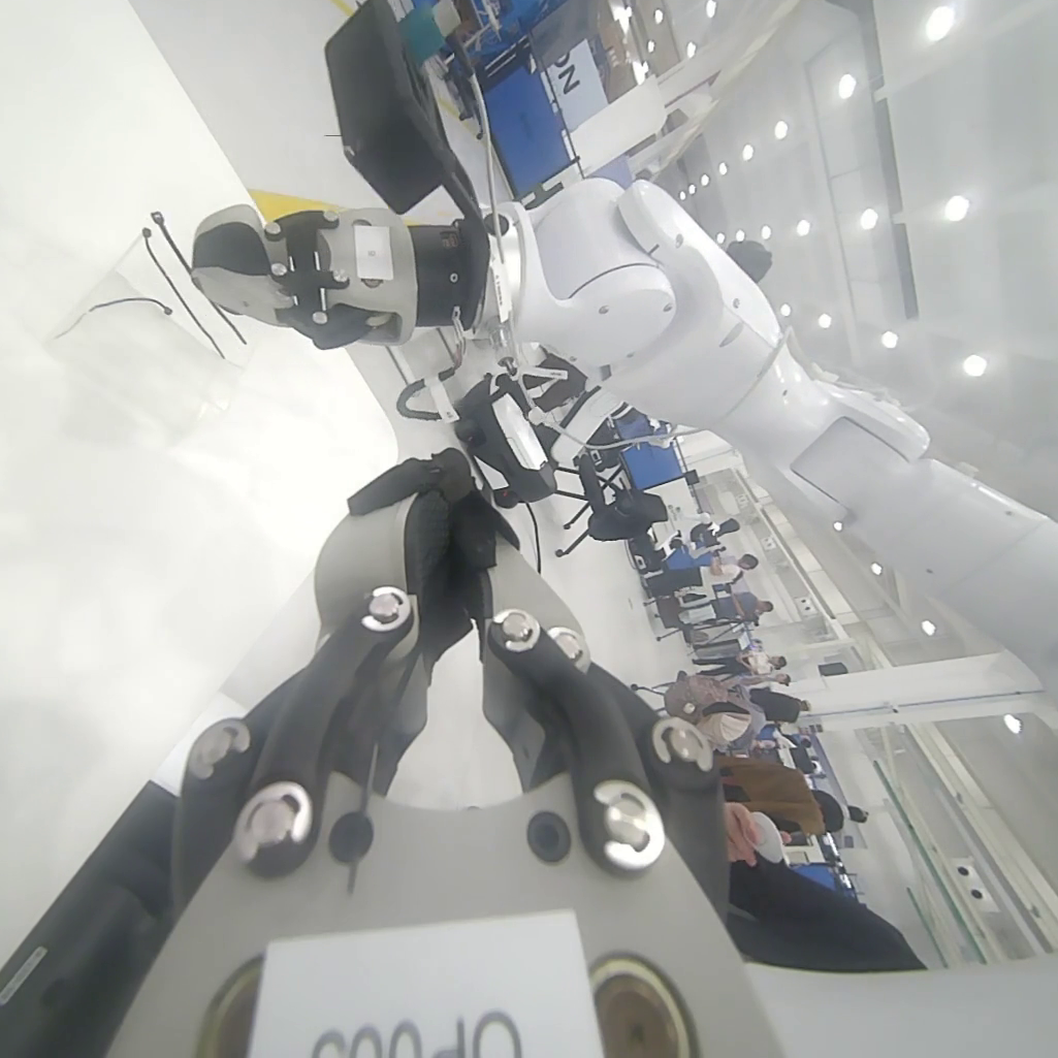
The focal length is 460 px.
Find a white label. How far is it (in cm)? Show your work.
Position in the image: (499, 988)
Edges: (261, 984), (588, 984)
Size in the image = 588 - 261 = 327 px
Real size: about 3.3 cm
Distance from the camera = focal length * real size / size in the image = 460 * 3.3 / 327 = 4.6 cm
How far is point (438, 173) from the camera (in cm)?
18.0
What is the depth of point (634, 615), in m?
4.554
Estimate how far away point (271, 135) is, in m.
1.813
